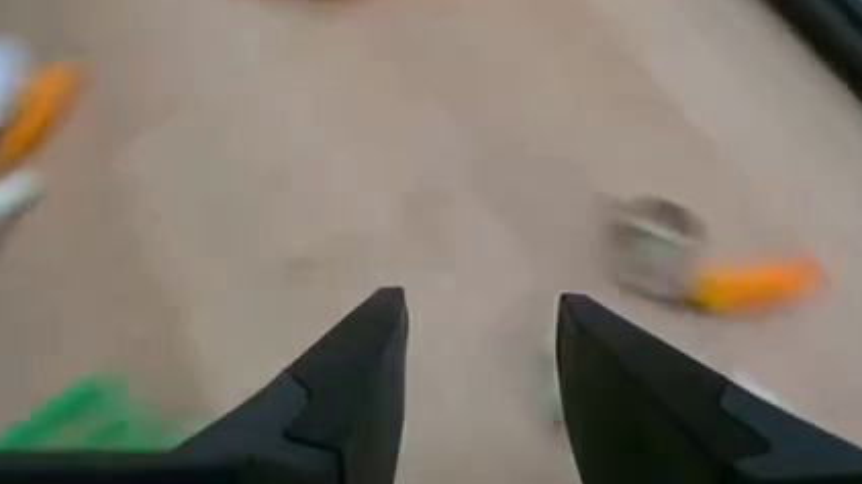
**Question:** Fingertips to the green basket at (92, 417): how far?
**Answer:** 7.0 inches

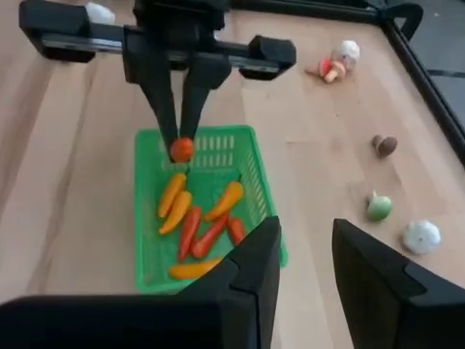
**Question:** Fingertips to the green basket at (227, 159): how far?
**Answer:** 9.8 inches

